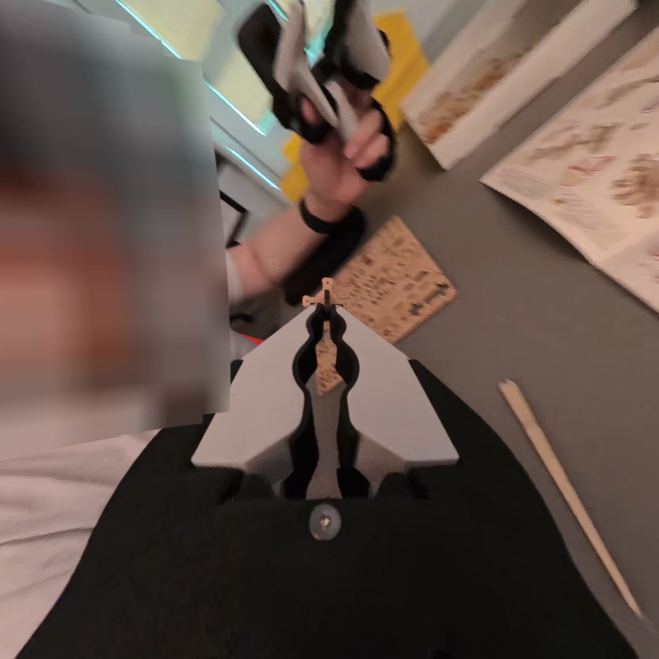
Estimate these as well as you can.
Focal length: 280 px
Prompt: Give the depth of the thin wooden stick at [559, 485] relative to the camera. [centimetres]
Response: Roughly 14.2 centimetres from the viewpoint.

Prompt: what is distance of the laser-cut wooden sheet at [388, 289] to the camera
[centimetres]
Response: It's 30.5 centimetres away.

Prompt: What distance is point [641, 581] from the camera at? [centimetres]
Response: Depth: 11.3 centimetres.

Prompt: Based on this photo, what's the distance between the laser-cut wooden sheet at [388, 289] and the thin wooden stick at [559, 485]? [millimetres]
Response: Straight line: 212 millimetres.

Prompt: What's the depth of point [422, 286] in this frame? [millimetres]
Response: About 270 millimetres from the camera.

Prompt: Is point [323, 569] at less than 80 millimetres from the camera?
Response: yes

